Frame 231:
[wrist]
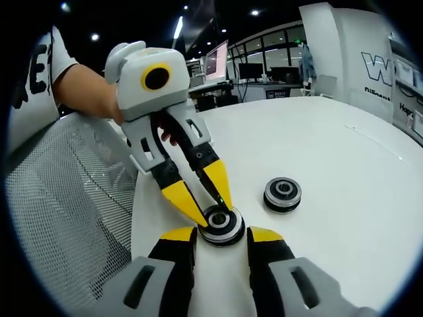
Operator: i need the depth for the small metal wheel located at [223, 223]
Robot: 4.7 inches
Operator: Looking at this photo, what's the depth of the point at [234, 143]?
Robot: 11.3 inches
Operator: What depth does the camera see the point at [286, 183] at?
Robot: 5.6 inches
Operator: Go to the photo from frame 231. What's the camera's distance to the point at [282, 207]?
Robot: 5.0 inches
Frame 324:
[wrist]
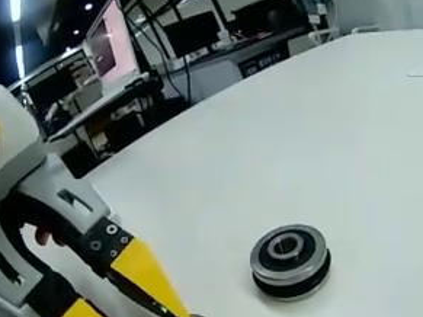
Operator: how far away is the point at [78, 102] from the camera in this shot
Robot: 140.9 inches
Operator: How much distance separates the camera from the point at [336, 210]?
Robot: 7.7 inches
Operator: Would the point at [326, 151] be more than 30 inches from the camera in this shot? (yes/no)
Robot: no
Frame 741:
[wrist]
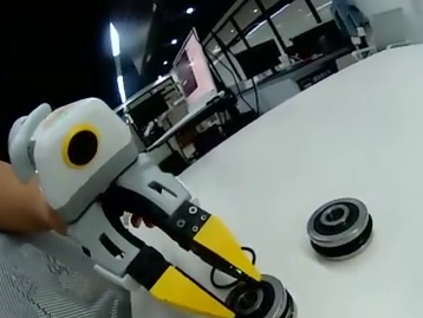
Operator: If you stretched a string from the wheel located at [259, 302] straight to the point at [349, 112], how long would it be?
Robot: 13.8 inches
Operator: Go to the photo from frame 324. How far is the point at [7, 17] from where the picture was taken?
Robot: 114.3 inches
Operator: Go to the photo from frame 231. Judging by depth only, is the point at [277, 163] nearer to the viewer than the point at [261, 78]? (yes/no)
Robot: yes
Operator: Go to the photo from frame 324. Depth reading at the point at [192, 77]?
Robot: 94.2 inches
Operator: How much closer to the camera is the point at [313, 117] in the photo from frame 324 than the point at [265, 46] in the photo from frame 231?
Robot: 91.3 inches
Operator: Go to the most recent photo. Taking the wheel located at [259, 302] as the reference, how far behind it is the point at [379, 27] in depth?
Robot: 61.1 inches
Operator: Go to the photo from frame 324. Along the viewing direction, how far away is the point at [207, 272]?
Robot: 7.5 inches
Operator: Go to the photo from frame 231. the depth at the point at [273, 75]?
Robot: 84.0 inches
